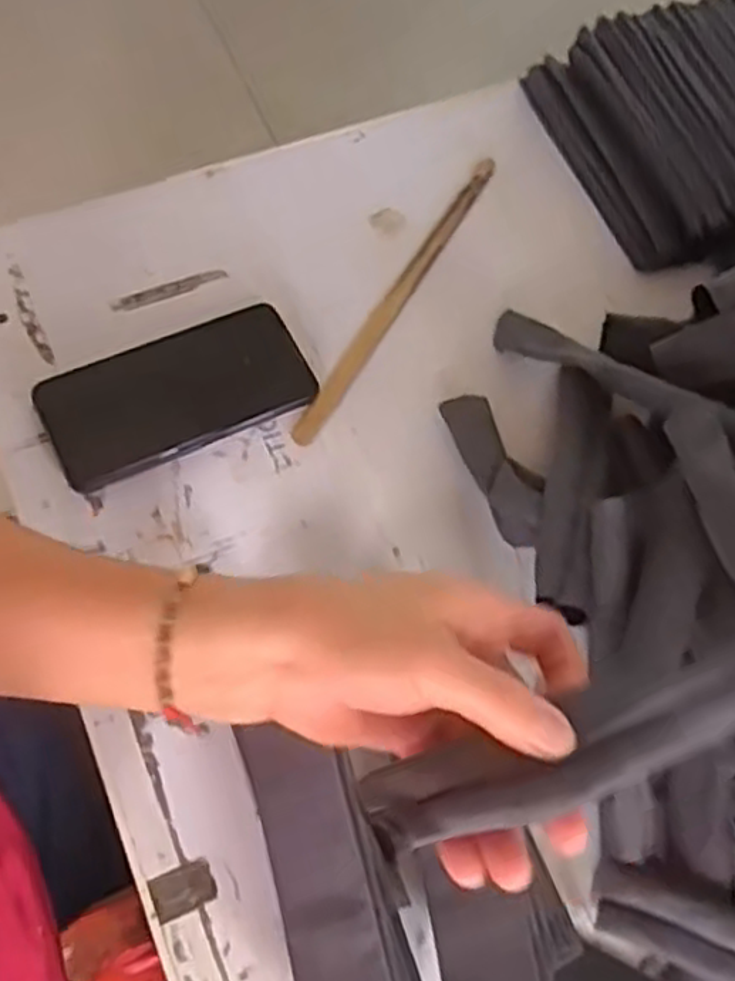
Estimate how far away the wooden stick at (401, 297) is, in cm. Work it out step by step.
Edge pixels: (489, 158), (297, 444)
True span parallel to the image plane ≈ 23.6 cm
Apparent span = √((489 - 297)² + (444 - 158)²) = 344 px
Focal length ≈ 860 px
Depth = focal length × true span / apparent span = 860 × 23.6 / 344 = 59.0 cm
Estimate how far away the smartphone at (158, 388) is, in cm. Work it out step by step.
Edge pixels: (51, 444), (296, 343)
True span parallel to the image plane ≈ 16.5 cm
Apparent span = √((296 - 51)² + (444 - 343)²) = 265 px
Depth = focal length × true span / apparent span = 860 × 16.5 / 265 = 53.5 cm
